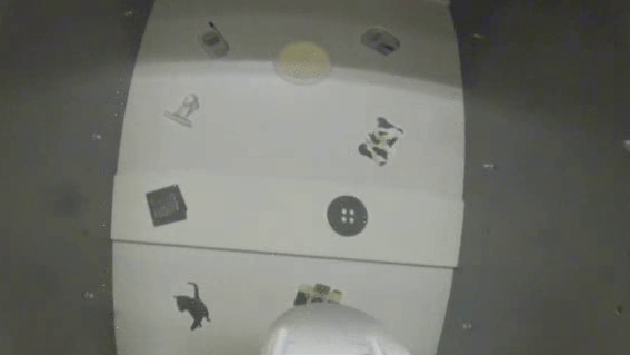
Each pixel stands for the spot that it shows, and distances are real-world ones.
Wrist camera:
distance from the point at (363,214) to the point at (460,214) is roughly 0.102 meters
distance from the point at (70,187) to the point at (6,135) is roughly 0.092 meters
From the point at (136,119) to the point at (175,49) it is 0.102 meters.
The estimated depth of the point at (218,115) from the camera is 0.352 meters.
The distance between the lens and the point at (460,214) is 0.349 meters.
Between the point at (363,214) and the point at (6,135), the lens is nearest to the point at (6,135).
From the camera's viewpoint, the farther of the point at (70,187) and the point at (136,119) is the point at (136,119).
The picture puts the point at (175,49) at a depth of 0.364 meters.
